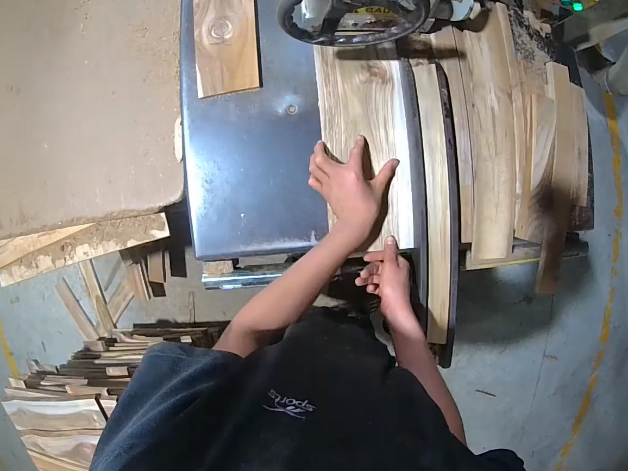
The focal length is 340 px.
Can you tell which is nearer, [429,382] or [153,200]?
[429,382]

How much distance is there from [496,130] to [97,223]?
827mm

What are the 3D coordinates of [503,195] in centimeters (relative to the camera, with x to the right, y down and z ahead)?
(35.7, -7.9, 55.3)

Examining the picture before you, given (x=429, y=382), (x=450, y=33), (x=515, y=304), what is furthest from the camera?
(x=515, y=304)

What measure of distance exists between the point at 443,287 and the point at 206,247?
1.433 ft

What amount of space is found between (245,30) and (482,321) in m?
1.568

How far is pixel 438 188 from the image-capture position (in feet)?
1.764

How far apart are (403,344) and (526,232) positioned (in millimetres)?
307

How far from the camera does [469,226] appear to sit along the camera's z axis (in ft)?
1.868

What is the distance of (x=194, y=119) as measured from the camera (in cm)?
56.1

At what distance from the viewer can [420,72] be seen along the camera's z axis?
1.689 ft

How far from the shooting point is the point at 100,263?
1.488m

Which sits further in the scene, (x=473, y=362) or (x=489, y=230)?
(x=473, y=362)

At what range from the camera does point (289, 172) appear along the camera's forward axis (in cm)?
57.3

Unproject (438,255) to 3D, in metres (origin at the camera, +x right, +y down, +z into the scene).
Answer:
(0.218, 0.033, 0.555)

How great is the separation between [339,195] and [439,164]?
180 mm

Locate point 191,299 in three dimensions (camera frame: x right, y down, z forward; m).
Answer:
(-0.574, 0.296, 1.477)

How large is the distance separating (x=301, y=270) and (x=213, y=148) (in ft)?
0.926

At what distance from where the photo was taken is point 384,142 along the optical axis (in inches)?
22.17

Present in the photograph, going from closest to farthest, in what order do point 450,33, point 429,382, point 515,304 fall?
point 429,382
point 450,33
point 515,304

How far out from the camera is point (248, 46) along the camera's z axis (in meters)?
0.530

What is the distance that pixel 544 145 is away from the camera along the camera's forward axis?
503 mm

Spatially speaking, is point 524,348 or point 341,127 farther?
point 524,348
